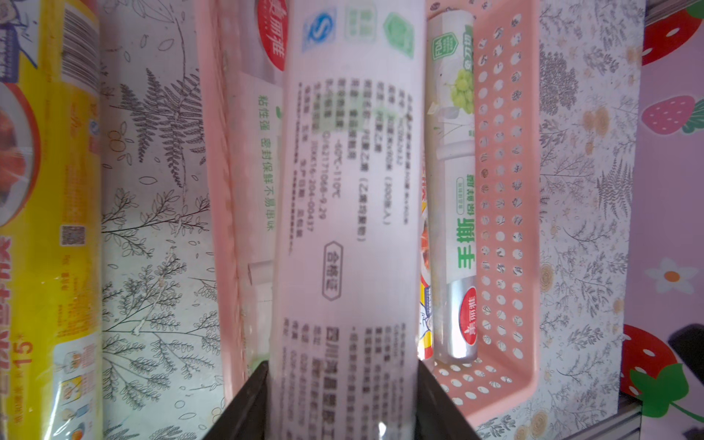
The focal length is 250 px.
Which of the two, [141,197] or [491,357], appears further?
[491,357]

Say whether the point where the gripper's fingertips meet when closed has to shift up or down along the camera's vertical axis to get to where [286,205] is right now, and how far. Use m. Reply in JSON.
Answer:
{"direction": "up", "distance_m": 0.056}

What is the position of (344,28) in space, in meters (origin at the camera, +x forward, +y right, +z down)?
(0.071, 0.000, -0.053)

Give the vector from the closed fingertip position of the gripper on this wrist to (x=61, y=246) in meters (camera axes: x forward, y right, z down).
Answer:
(0.037, -0.153, -0.040)

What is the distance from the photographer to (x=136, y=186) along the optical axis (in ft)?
0.570

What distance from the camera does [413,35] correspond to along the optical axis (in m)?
0.075

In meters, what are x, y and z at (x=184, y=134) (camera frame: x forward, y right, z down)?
(0.183, -0.118, -0.064)

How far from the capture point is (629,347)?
1.544ft

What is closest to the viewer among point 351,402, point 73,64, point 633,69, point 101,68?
point 351,402

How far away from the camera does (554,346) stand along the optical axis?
0.363 m

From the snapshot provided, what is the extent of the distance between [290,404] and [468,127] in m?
0.250

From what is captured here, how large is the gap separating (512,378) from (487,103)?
0.822 feet

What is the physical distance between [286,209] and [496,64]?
27.7 cm

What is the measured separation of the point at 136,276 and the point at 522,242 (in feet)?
1.061

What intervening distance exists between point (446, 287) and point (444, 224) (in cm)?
5.7

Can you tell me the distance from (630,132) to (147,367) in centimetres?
72.2

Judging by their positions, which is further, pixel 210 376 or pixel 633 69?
pixel 633 69

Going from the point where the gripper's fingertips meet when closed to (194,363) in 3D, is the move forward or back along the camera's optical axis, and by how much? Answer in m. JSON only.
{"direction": "forward", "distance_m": 0.095}

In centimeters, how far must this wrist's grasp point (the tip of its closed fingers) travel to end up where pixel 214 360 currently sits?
15.2

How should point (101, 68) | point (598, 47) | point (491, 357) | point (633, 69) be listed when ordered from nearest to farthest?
point (101, 68)
point (491, 357)
point (598, 47)
point (633, 69)

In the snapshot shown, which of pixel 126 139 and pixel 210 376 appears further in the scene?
pixel 210 376

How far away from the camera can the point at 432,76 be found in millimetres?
235

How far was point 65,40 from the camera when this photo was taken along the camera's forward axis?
132 millimetres

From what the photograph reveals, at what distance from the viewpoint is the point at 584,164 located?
1.235 ft

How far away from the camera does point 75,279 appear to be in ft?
0.444

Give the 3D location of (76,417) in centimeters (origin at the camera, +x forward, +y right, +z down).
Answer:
(13.8, -15.1, 10.1)

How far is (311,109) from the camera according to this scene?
7.1 cm
